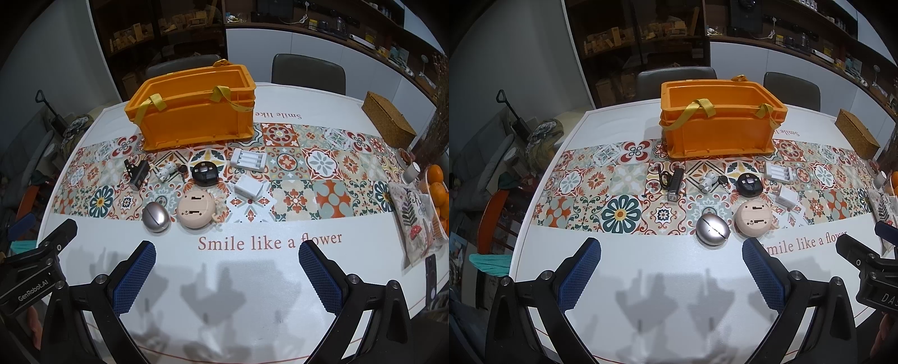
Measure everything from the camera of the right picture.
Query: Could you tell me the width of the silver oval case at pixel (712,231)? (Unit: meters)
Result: 0.063 m
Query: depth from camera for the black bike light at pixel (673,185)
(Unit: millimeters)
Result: 349 mm
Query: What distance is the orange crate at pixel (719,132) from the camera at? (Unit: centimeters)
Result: 36.5 cm
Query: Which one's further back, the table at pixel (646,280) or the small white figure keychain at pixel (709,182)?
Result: the small white figure keychain
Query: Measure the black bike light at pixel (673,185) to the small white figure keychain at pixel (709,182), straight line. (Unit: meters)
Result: 0.074 m
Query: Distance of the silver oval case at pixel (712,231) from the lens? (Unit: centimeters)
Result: 28.5 cm
